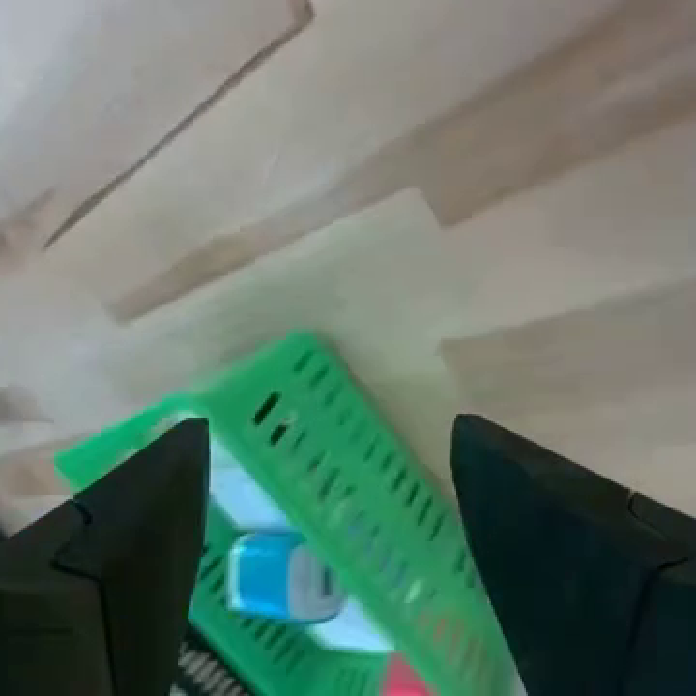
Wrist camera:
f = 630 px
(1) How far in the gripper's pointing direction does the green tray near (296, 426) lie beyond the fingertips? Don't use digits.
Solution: Six centimetres
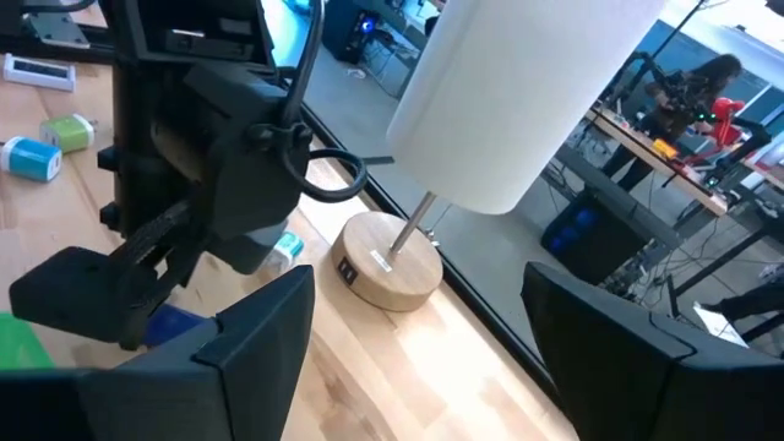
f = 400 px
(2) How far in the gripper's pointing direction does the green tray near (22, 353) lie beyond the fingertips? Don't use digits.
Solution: Ten centimetres
